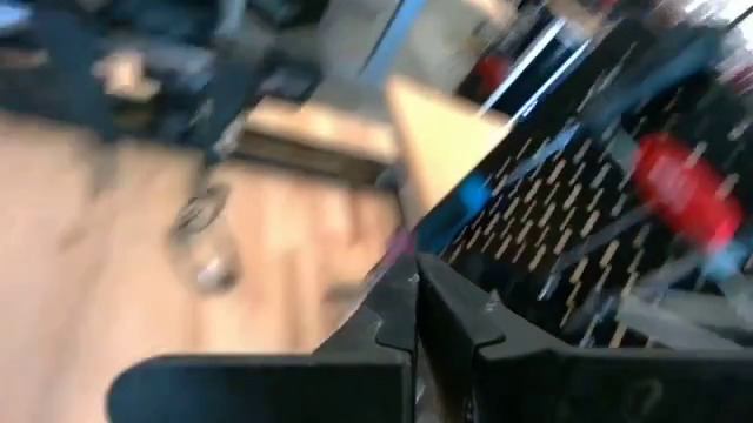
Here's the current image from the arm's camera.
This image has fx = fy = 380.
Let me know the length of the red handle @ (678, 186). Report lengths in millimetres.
76

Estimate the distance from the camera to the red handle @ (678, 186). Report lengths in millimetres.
233

